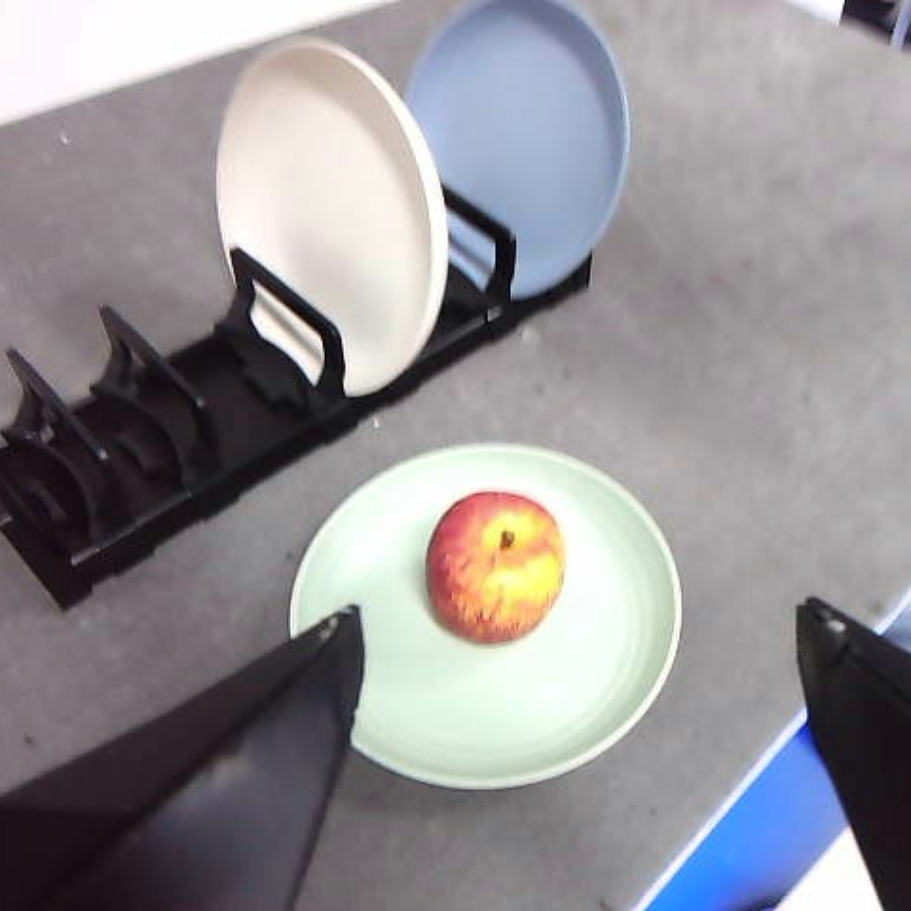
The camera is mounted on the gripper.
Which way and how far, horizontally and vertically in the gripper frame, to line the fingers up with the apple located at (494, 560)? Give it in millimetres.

Left by 42 mm, down by 121 mm.

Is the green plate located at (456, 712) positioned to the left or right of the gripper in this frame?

Left.

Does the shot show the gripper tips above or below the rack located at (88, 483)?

Below.

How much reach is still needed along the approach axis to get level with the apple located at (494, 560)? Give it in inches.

Roughly 10.1 in.

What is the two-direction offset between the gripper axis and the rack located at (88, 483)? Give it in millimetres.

Left by 271 mm, down by 109 mm.

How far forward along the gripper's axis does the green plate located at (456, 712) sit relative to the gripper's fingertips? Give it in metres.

Roughly 0.243 m.

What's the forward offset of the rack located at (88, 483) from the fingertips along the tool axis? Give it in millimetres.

Roughly 327 mm.

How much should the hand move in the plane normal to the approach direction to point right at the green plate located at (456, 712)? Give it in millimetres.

Left by 62 mm, down by 199 mm.

